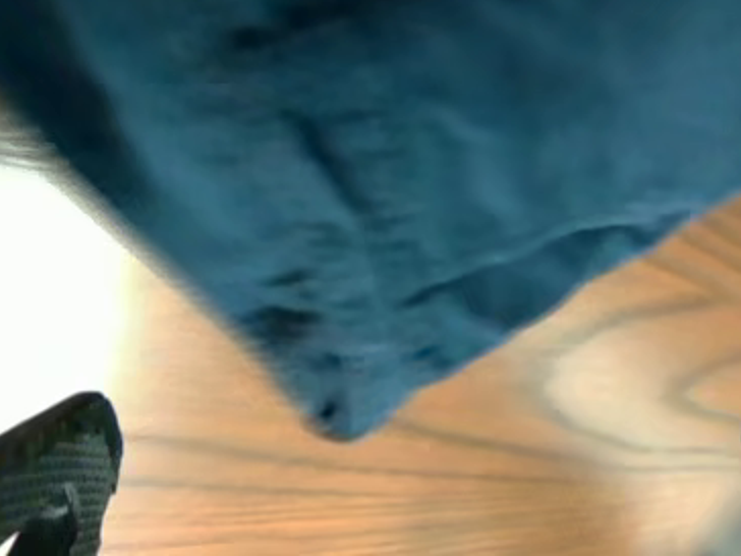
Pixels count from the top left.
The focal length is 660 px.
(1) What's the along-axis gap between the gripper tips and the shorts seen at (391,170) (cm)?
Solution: 6.9
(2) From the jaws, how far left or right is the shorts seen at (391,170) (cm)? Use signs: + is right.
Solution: -0.9
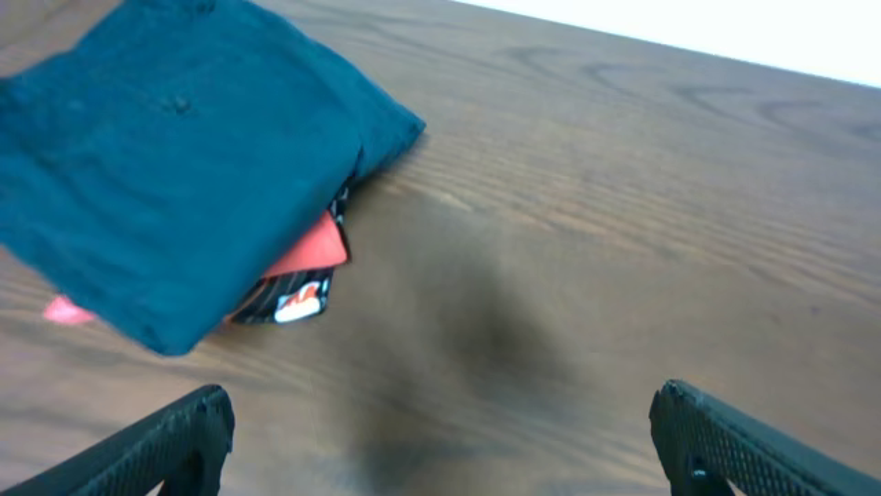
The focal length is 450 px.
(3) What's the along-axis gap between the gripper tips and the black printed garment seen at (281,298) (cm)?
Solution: 19.7
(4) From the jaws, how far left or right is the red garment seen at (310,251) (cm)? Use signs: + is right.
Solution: -9.3
